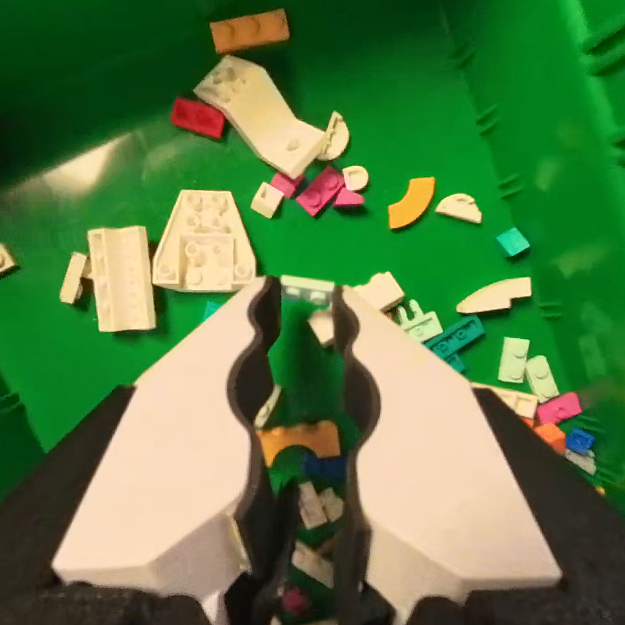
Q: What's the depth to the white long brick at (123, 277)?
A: 0.155 m from the camera.
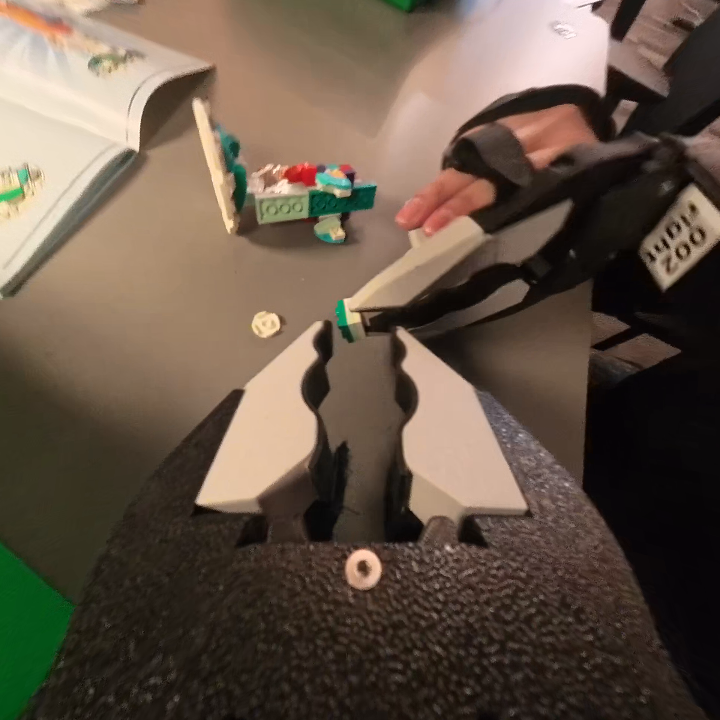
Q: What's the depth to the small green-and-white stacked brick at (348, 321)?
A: 0.144 m from the camera.
